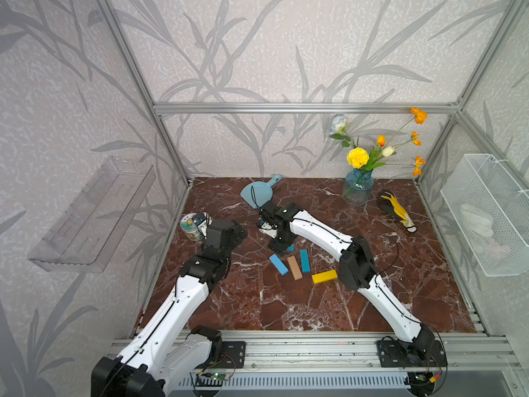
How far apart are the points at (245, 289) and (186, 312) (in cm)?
41.1
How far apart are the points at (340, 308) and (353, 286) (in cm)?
25.8
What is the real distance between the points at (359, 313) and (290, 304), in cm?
23.8
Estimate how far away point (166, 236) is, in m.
1.085
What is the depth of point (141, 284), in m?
0.924
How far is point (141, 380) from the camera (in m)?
0.378
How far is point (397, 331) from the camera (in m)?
0.667
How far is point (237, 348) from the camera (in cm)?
75.6
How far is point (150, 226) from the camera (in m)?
0.988
